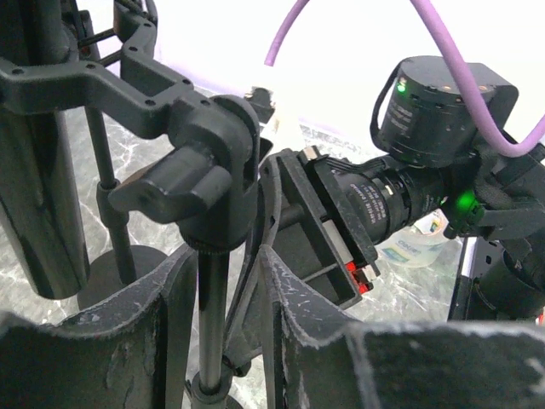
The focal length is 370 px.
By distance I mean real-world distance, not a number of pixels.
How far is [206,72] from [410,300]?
0.624 meters

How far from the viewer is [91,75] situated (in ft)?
0.340

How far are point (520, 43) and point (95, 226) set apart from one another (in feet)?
2.071

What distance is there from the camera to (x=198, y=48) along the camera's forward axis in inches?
30.71

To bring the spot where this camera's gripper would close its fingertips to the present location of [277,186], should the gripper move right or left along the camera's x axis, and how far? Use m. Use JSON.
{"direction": "right", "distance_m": 0.021}

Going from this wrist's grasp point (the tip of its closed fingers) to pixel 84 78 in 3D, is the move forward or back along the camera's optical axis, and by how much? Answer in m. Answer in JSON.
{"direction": "back", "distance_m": 0.045}

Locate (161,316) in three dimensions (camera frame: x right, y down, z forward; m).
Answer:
(-0.026, 0.026, 0.083)

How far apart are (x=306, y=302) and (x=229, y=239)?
0.115 ft

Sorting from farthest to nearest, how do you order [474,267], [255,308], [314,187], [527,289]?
[474,267]
[527,289]
[314,187]
[255,308]

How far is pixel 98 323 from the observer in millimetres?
68

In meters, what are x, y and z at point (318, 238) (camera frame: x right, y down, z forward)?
(0.026, 0.020, 0.220)

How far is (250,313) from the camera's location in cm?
20.0

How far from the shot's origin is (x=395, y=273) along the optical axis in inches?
18.43

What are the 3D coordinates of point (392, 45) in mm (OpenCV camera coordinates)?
(192, -257, 610)

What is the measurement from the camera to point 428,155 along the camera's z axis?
246 mm

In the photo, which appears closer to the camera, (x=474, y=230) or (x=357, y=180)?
(x=357, y=180)

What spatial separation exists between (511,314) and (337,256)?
0.317 metres

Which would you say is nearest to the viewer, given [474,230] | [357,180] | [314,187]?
[314,187]

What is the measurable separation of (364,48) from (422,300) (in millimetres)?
419

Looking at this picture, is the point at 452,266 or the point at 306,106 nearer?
the point at 452,266

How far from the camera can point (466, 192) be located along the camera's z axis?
279 millimetres

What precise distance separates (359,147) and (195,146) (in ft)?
2.005

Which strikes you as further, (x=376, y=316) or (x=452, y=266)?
(x=452, y=266)

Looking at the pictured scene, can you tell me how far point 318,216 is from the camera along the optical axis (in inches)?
8.71

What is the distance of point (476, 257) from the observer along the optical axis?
19.52 inches

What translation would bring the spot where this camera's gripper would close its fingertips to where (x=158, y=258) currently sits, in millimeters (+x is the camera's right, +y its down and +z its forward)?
(-113, 44, 267)

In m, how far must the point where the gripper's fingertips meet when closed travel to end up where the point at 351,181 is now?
0.129
